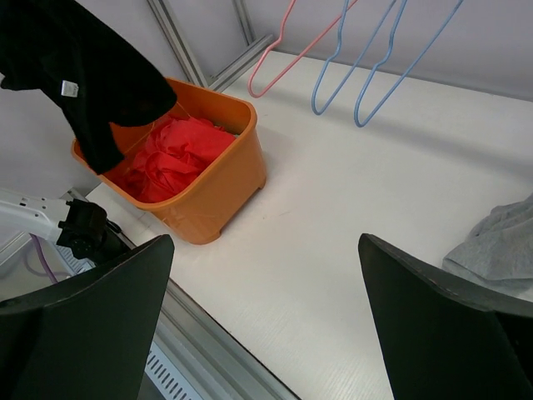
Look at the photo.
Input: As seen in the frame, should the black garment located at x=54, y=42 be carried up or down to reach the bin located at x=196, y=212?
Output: down
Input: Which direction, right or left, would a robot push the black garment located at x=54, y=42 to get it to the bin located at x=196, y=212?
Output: right
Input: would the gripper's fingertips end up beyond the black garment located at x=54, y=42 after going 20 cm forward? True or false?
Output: false
